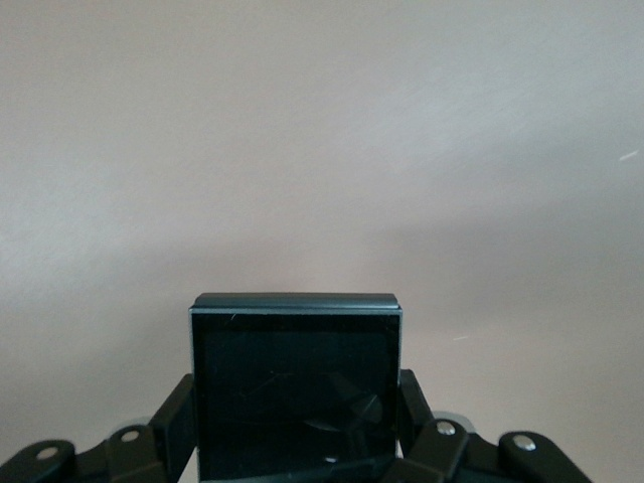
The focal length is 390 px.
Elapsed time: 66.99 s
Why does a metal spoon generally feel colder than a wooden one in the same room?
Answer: Metal conducts heat away from the hand more quickly than wood does.
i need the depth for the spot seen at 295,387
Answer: about 13 centimeters
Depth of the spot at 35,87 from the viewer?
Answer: about 29 centimeters
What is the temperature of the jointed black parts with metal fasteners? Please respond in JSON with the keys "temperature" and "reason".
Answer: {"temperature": null, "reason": "The temperature cannot be determined from a photo."}
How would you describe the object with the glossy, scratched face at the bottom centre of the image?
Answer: A dark, flat rectangular panel
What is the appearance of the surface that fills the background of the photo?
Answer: It is a plain, pale greyish-beige surface with soft reflections and faint shadows.
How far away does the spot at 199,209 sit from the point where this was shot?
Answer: about 30 centimeters
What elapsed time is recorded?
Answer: 66.99 s
